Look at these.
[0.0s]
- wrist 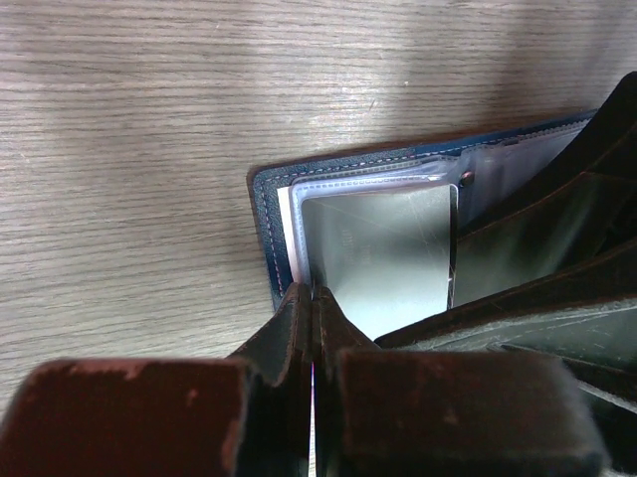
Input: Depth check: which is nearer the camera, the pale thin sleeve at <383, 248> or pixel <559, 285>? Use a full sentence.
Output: Of the pale thin sleeve at <383, 248> and pixel <559, 285>, nearest the camera position is pixel <559, 285>.
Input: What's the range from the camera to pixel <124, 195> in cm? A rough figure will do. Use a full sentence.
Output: Seen from the camera, pixel <124, 195> lies at a depth of 12 centimeters.
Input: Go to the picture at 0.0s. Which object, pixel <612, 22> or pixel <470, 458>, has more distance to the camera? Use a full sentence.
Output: As for pixel <612, 22> and pixel <470, 458>, the farther away is pixel <612, 22>.
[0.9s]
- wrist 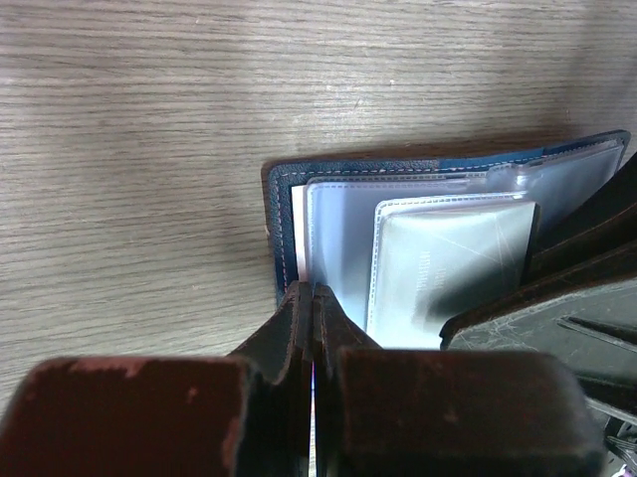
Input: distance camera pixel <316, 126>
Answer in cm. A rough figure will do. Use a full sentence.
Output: The z-distance from the camera to pixel <316, 126> is 13 centimeters.
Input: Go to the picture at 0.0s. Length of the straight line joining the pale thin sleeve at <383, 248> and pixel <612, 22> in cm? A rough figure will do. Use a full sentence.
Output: distance from the pale thin sleeve at <383, 248> to pixel <612, 22> is roughly 12 centimeters
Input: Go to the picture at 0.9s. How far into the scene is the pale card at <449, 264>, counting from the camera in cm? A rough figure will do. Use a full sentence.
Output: Looking through the camera, the pale card at <449, 264> is about 14 centimeters away.
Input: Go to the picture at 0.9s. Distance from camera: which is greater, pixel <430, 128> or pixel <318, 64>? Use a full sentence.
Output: Between pixel <430, 128> and pixel <318, 64>, the more distant from the lens is pixel <430, 128>.
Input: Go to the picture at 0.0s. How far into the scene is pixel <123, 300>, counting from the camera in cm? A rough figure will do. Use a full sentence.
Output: From where the picture was taken, pixel <123, 300> is about 13 centimeters away.
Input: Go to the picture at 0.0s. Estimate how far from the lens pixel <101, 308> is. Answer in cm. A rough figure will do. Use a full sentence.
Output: Looking through the camera, pixel <101, 308> is about 13 centimeters away.
